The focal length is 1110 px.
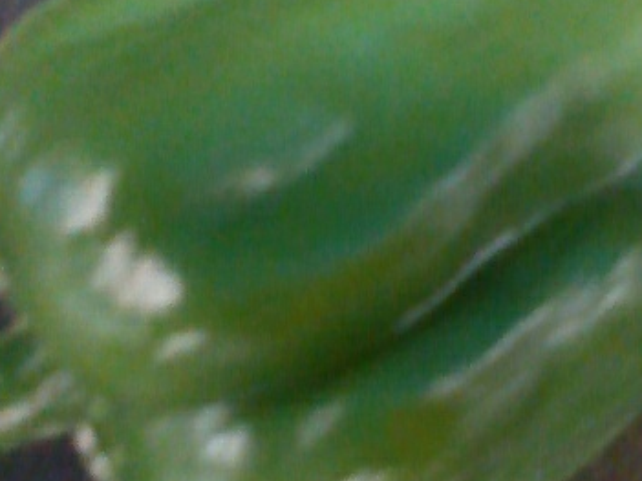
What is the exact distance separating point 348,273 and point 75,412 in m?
0.028

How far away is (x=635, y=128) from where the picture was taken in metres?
0.081

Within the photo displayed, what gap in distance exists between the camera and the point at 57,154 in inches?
2.81

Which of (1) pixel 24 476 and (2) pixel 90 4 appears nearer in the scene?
(2) pixel 90 4

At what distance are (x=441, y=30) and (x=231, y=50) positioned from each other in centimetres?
1.4

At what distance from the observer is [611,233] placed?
0.258 feet

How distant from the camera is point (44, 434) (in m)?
0.087

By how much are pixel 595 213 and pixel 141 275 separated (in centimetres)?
3.3

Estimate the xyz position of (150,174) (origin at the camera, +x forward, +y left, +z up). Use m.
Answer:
(0.069, 0.010, 0.004)

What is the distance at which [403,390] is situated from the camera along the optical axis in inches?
2.83

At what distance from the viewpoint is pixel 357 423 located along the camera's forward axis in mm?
71

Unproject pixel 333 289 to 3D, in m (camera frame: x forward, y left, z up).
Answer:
(0.069, -0.001, -0.003)

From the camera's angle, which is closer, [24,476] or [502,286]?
[502,286]

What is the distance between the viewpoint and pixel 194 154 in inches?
2.72

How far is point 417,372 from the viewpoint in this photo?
7.2 cm

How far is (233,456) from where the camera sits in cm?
7.1

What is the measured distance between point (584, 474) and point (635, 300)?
3.5cm

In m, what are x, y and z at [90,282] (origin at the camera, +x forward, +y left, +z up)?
(0.070, 0.014, -0.003)

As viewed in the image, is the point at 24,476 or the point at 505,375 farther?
the point at 24,476

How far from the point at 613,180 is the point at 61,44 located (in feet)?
0.131
